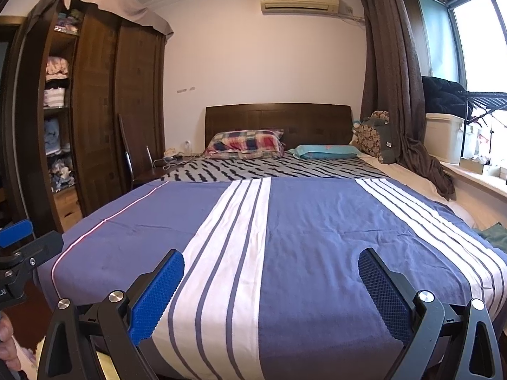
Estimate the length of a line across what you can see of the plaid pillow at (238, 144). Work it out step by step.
True size: about 62.7 cm
Endpoints: (208, 145), (282, 143)
Size in the image = sqrt((282 - 208)^2 + (145 - 143)^2) = 74 px
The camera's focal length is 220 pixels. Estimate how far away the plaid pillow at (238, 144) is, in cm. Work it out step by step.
Depth = focal length * true size / size in the image = 220 * 62.7 / 74 = 186.4 cm
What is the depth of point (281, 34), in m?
1.80
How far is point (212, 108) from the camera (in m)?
2.03
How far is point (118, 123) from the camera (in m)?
1.42
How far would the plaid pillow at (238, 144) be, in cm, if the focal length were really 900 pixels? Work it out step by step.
Depth = focal length * true size / size in the image = 900 * 62.7 / 74 = 762.6 cm
